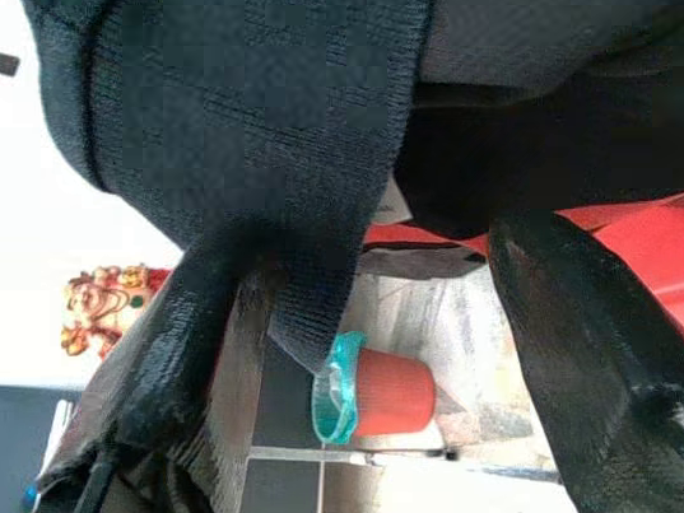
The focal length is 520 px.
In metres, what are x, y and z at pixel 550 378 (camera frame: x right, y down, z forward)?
(0.032, 0.019, 0.076)

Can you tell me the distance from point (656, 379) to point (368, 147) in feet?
0.185

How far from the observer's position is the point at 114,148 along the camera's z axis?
10.3cm

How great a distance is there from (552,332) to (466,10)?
0.049m

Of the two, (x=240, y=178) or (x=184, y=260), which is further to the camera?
(x=240, y=178)

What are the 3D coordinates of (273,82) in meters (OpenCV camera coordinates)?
(-0.012, -0.030, 0.089)

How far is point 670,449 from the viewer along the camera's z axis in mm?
55

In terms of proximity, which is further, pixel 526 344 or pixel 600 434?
pixel 526 344

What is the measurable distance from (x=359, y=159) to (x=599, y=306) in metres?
0.047

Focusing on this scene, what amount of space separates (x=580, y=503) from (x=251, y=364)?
0.052 m

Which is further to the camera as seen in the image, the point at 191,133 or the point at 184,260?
the point at 191,133

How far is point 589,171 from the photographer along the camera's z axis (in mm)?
119

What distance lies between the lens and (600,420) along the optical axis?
63 mm

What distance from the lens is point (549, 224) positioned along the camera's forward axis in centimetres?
8.0

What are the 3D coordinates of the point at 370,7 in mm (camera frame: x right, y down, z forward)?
(4, -39, 81)

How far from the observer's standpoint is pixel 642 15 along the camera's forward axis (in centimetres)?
7.2

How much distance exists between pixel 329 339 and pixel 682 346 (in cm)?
7.3

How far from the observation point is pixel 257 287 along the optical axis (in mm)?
82

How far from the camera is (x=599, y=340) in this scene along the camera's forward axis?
0.062 meters

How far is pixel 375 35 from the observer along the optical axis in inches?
3.22
